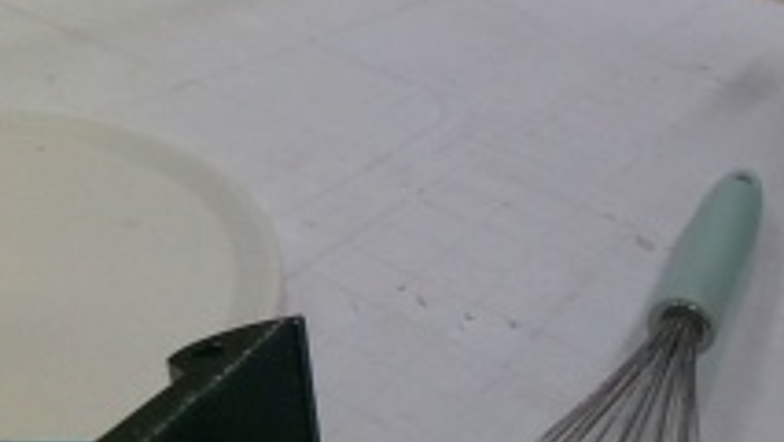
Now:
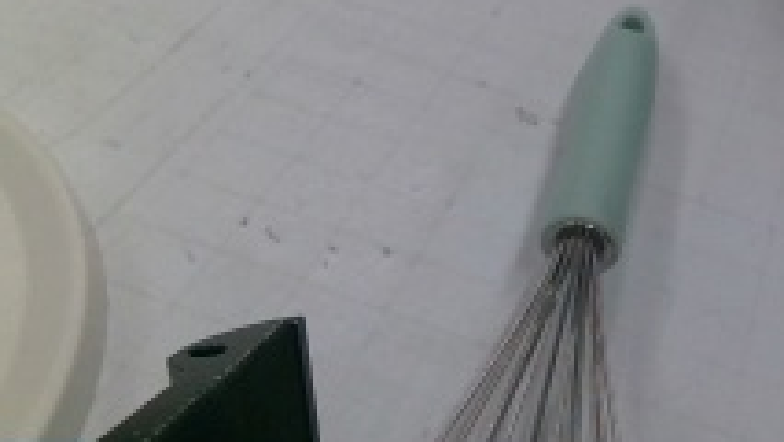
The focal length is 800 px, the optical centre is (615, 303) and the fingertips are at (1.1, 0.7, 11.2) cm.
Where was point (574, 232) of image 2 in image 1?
[677, 312]
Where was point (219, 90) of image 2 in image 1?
[397, 198]
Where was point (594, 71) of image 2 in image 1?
[706, 209]
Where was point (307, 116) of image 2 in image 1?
[463, 223]
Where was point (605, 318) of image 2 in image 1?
[698, 395]
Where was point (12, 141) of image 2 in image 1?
[243, 209]
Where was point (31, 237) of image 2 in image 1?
[242, 273]
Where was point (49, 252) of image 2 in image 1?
[253, 284]
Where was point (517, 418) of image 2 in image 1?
out of view
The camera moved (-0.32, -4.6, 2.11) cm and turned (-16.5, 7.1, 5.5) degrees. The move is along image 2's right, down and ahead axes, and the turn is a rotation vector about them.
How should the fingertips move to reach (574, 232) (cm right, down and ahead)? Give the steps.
Same point in image 1: (677, 312)
Lens distortion: small
Without the rotation = (677, 312) rotated by (16.5, -7.1, -5.5) degrees = (567, 75)
Shift in y = 75 - 232 = -157 px
Pixels from centre = 75 - 303 = -228 px
Depth = (focal length * move down - pixels from centre * move ahead) / shift = (800 * (-4.6) - (-228) * 2.11) / (-157) = (-3680 - (-481.08)) / (-157) = -3198.92 / (-157) = 20.4 cm
Right of the camera = (x - centre x) * depth / focal length = (574 - 615) * 20.4 / 800 = -1.0 cm
Down from the camera = (y - centre y) * depth / focal length = (232 - 303) * 20.4 / 800 = -1.8 cm
From the fingertips = (right, down, depth) - fingertips = (-1.0, -1.8, 20.4) - (1.1, 0.7, 11.2) = (-2.1, -2.5, 9.2) cm
Between the fingers? no
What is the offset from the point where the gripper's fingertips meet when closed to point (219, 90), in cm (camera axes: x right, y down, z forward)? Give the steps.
Same point in image 1: (397, 198)
Lens distortion: small
Without the rotation = (397, 198) rotated by (16.5, -7.1, -5.5) degrees = (240, -33)
Shift in y = -33 - 90 = -123 px
Pixels from centre = -33 - 303 = -336 px
Depth = (focal length * move down - pixels from centre * move ahead) / shift = (800 * (-4.6) - (-336) * 2.11) / (-123) = (-3680 - (-708.96)) / (-123) = -2971.04 / (-123) = 24.2 cm
Right of the camera = (x - centre x) * depth / focal length = (219 - 615) * 24.2 / 800 = -12.0 cm
Down from the camera = (y - centre y) * depth / focal length = (90 - 303) * 24.2 / 800 = -6.4 cm
From the fingertips = (right, down, depth) - fingertips = (-12.0, -6.4, 24.2) - (1.1, 0.7, 11.2) = (-13.1, -7.1, 13.0) cm
Between the fingers? no
